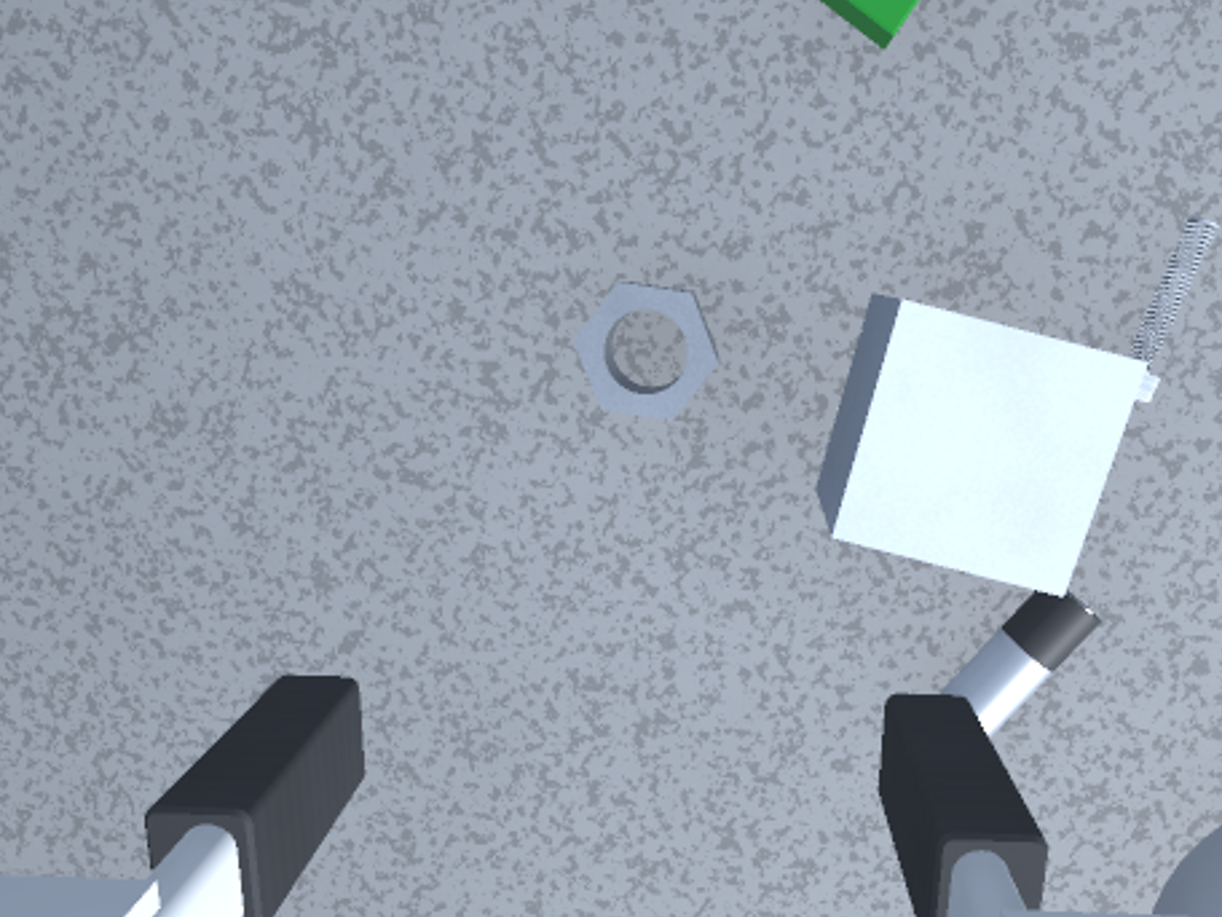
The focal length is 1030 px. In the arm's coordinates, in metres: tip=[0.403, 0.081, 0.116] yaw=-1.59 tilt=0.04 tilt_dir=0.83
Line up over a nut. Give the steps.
Nut: at (615, 379)
Where the gripper would land: (674, 532)
Error right in the image: about -0.012 m
Error up in the image: about 0.035 m
Image right, in the arm's axes = (cos(yaw), sin(yaw)) = (cos(-1.59), sin(-1.59)) = (-0.019, -1.000)
Image up, in the arm's axes = (-sin(yaw), cos(yaw)) = (1.000, -0.019)
Move = error right * image right + error up * image up = -0.012 * (-0.019, -1.000) + 0.035 * (1.000, -0.019) = (0.035, 0.011) m
Target = tip + move = (0.403, 0.081) + (0.035, 0.011) = (0.438, 0.092) m
Distance to move = sqrt(0.035^2 + 0.011^2) = 0.037 m
Lined up before the move (within 0.02 m)? 0.037 >= 0.02, so no
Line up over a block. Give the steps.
Block: at (974, 443)
Where the gripper would land: (674, 532)
Error right in the image: about 0.054 m
Error up in the image: about 0.028 m
Image right, in the arm's axes = (cos(yaw), sin(yaw)) = (cos(-1.59), sin(-1.59)) = (-0.019, -1.000)
Image up, in the arm's axes = (-sin(yaw), cos(yaw)) = (1.000, -0.019)
Move = error right * image right + error up * image up = 0.054 * (-0.019, -1.000) + 0.028 * (1.000, -0.019) = (0.027, -0.055) m
Target = tip + move = (0.403, 0.081) + (0.027, -0.055) = (0.430, 0.026) m
Distance to move = sqrt(0.027^2 + (-0.055)^2) = 0.061 m
Lined up before the move (within 0.02 m)? 0.061 >= 0.02, so no
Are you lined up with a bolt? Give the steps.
Bolt: at (1169, 296)
Where the gripper would land: (674, 532)
Error right in the image: about 0.099 m
Error up in the image: about 0.054 m
Image right, in the arm's axes = (cos(yaw), sin(yaw)) = (cos(-1.59), sin(-1.59)) = (-0.019, -1.000)
Image up, in the arm's axes = (-sin(yaw), cos(yaw)) = (1.000, -0.019)
Move = error right * image right + error up * image up = 0.099 * (-0.019, -1.000) + 0.054 * (1.000, -0.019) = (0.052, -0.100) m
Target = tip + move = (0.403, 0.081) + (0.052, -0.100) = (0.455, -0.019) m
Distance to move = sqrt(0.052^2 + (-0.100)^2) = 0.113 m
Lined up (within 0.02 m)? 0.113 >= 0.02, so no
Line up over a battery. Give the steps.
Battery: at (1022, 655)
Where the gripper would land: (674, 532)
Error right in the image: about 0.075 m
Error up in the image: about -0.021 m
Image right, in the arm's axes = (cos(yaw), sin(yaw)) = (cos(-1.59), sin(-1.59)) = (-0.019, -1.000)
Image up, in the arm's axes = (-sin(yaw), cos(yaw)) = (1.000, -0.019)
Move = error right * image right + error up * image up = 0.075 * (-0.019, -1.000) + (-0.021) * (1.000, -0.019) = (-0.022, -0.075) m
Target = tip + move = (0.403, 0.081) + (-0.022, -0.075) = (0.381, 0.006) m
Distance to move = sqrt((-0.022)^2 + (-0.075)^2) = 0.078 m
Lined up before the move (within 0.02 m)? 0.078 >= 0.02, so no
